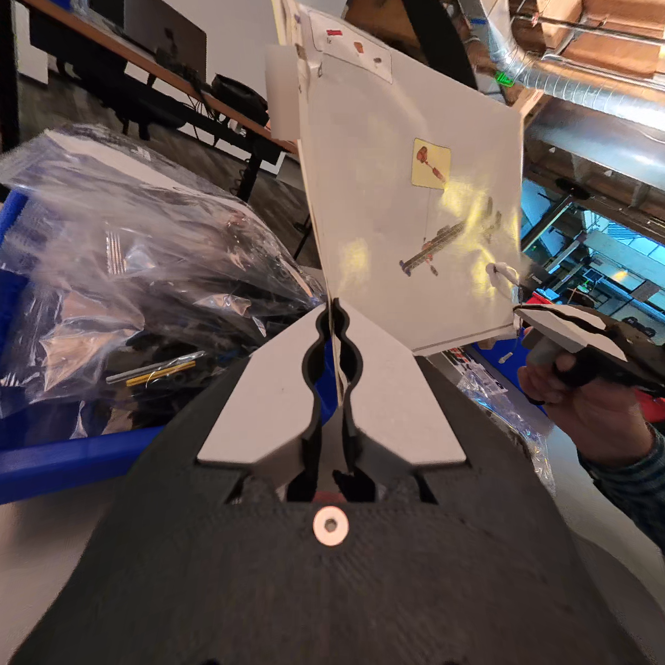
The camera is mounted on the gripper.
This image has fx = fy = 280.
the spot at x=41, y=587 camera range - 138 mm
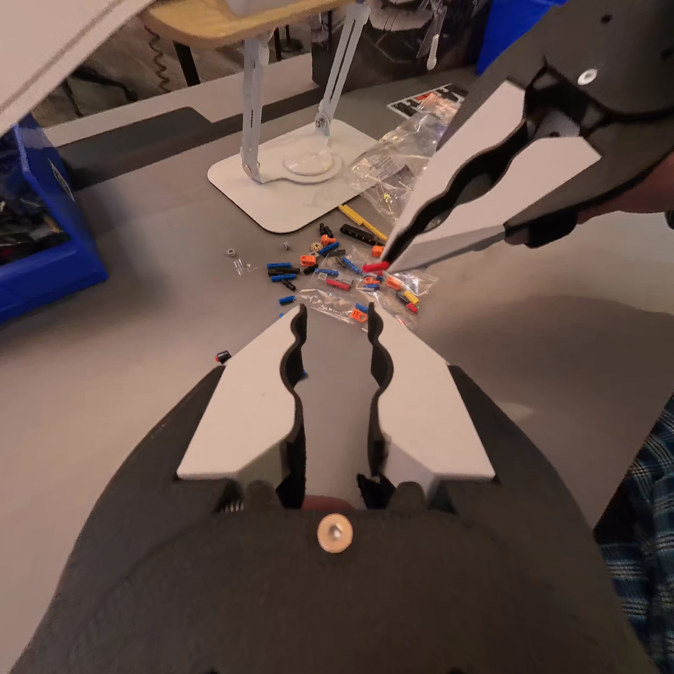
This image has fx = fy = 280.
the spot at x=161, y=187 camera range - 351 mm
